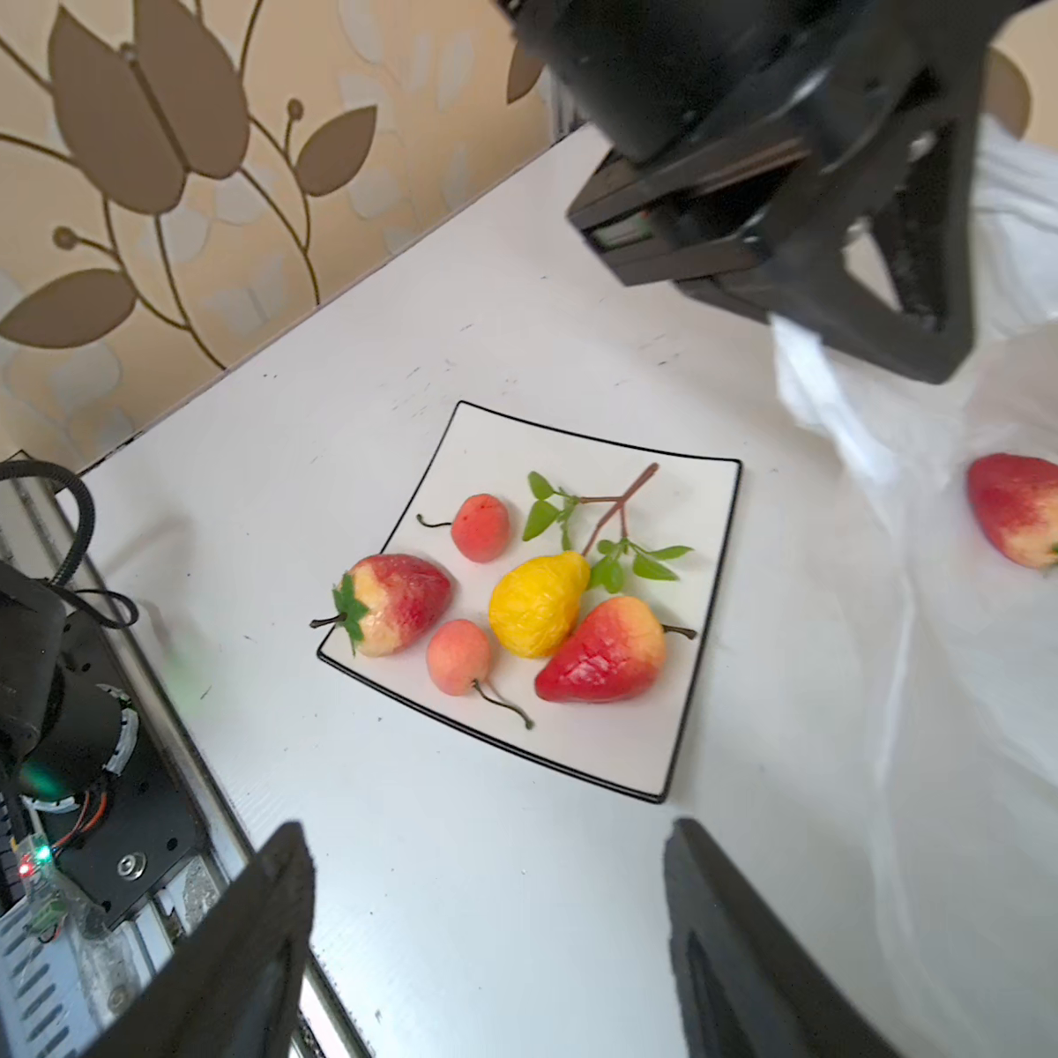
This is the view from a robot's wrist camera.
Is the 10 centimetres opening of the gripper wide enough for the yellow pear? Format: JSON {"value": true}
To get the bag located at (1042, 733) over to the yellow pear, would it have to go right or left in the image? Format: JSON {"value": "left"}
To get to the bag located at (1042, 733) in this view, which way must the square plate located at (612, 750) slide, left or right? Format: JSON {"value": "right"}
